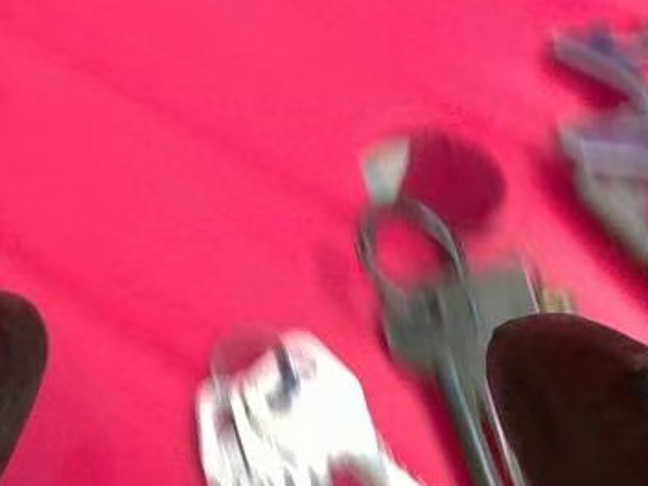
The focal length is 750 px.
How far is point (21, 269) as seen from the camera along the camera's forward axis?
0.151 meters

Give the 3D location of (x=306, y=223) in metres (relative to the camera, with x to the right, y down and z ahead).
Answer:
(-0.004, -0.004, 0.163)

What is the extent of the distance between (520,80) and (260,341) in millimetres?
93

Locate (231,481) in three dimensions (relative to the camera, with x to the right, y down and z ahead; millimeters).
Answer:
(-17, 44, 134)

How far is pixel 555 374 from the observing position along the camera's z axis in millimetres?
91

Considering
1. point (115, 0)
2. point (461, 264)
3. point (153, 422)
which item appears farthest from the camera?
point (115, 0)

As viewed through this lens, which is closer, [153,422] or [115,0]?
[153,422]

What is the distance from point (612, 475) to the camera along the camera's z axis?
0.077m

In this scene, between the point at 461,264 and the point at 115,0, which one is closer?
the point at 461,264

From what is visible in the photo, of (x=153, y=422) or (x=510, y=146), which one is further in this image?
(x=510, y=146)

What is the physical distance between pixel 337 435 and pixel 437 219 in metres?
0.054

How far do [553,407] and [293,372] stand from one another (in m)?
0.065

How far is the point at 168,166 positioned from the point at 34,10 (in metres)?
0.059

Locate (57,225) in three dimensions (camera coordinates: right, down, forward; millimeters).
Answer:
(-58, -4, 156)

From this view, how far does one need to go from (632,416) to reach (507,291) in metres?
0.079

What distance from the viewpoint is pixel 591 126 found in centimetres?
17.9

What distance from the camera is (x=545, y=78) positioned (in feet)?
0.622

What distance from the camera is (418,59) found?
18.8cm

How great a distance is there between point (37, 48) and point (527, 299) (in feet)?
0.417

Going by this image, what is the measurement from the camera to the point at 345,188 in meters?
0.168

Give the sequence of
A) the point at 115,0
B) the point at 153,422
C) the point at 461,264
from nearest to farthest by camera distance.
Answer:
the point at 153,422, the point at 461,264, the point at 115,0

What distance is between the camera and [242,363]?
145mm

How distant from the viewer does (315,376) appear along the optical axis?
0.145 m
